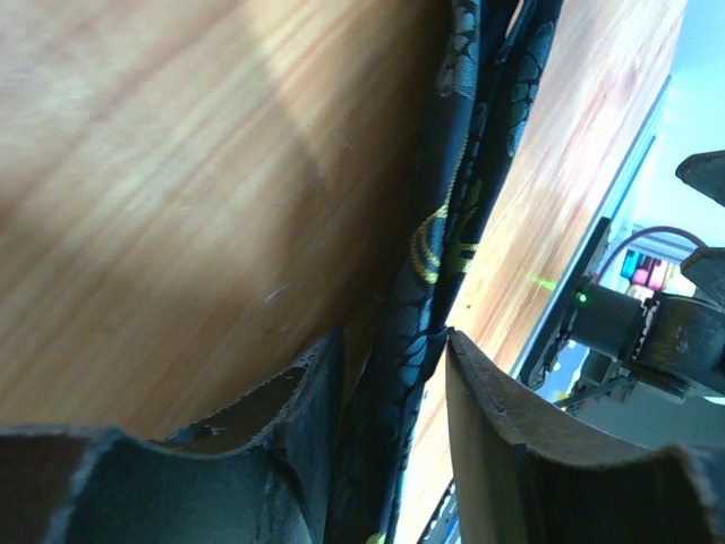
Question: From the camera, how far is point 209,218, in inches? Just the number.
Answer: 3.8

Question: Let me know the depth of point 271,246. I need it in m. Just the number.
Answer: 0.113

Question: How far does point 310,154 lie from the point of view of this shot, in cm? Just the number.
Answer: 11.2

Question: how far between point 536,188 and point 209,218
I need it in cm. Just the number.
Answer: 21.5

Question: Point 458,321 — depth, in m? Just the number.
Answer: 0.241

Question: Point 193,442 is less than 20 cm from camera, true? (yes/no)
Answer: yes

